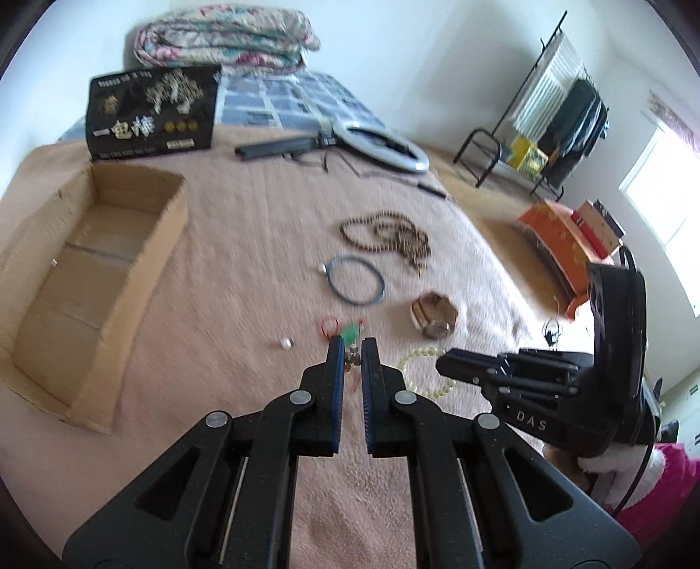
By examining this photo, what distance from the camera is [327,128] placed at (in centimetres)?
61.8

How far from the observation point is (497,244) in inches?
50.39

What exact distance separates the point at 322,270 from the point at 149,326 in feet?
0.634

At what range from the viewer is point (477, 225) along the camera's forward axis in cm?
131.4

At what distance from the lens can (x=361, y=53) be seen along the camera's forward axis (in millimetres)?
1196

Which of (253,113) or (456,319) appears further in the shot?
(253,113)

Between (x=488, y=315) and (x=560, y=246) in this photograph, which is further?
(x=560, y=246)

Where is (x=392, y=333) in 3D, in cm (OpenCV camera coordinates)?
(4.4, 6.1, 28.4)

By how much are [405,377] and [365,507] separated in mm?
136

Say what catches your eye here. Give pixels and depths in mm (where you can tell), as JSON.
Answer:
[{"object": "cardboard box", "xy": [94, 280]}, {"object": "small pearl", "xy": [285, 342], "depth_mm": 230}, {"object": "bed", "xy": [245, 245], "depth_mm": 286}, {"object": "ring light", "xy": [381, 147]}, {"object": "black packet", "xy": [153, 112], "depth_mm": 275}]

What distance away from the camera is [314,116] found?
661mm

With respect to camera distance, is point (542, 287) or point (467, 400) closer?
point (467, 400)

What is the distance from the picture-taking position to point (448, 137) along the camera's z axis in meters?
1.902

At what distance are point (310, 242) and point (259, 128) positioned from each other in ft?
1.073

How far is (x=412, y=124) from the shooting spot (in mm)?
1735

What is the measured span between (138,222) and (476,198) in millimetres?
1748

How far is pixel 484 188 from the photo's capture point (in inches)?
69.31

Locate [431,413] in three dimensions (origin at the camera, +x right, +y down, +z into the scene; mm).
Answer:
(24, 40, 70)
